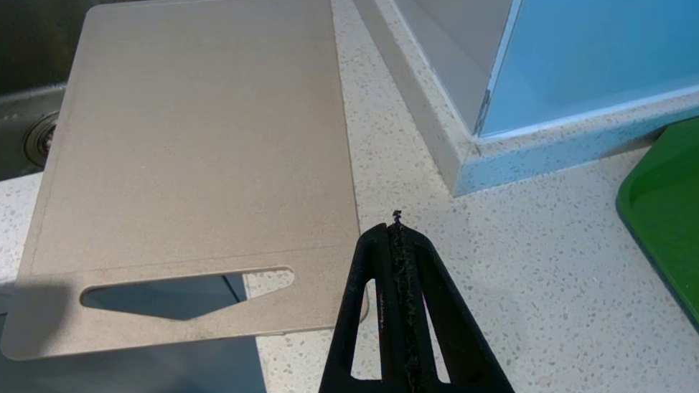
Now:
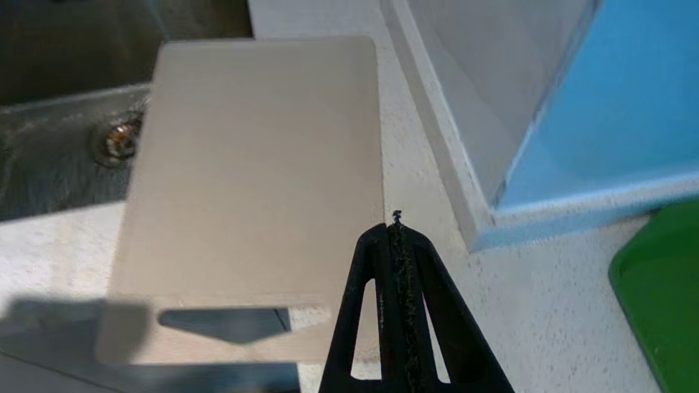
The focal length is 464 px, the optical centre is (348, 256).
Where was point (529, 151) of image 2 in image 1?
[515, 42]
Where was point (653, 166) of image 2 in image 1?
[656, 73]
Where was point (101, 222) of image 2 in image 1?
[13, 197]
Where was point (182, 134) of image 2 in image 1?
[112, 96]
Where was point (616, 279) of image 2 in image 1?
[627, 211]
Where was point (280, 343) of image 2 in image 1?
[234, 316]
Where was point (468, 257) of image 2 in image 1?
[453, 201]
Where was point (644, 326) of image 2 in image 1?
[666, 260]
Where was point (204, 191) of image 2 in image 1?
[138, 154]
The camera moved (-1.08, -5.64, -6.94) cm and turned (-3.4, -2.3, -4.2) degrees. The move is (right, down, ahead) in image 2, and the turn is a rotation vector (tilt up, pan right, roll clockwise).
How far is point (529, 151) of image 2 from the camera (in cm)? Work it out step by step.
Match in image 1: (515, 42)
Lens distortion: small
With the camera's turn undone = (515, 42) rotated by (3.4, 2.3, 4.2) degrees = (559, 18)
Parallax in y = 18 - 151 = -133 px
Pixels from centre = 18 - 256 = -238 px
Depth = (focal length * move down - pixels from centre * move ahead) / parallax = (464 * (-5.64) - (-238) * (-6.94)) / (-133) = (-2616.96 - 1651.72) / (-133) = -4268.68 / (-133) = 32.1 cm
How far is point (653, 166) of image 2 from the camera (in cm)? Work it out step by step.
Match in image 1: (656, 73)
Lens distortion: small
With the camera's turn undone = (656, 73) rotated by (3.4, 2.3, 4.2) degrees = (706, 60)
Parallax in y = 60 - 166 = -106 px
Pixels from centre = 60 - 256 = -196 px
Depth = (focal length * move down - pixels from centre * move ahead) / parallax = (464 * (-5.64) - (-196) * (-6.94)) / (-106) = (-2616.96 - 1360.24) / (-106) = -3977.2 / (-106) = 37.5 cm
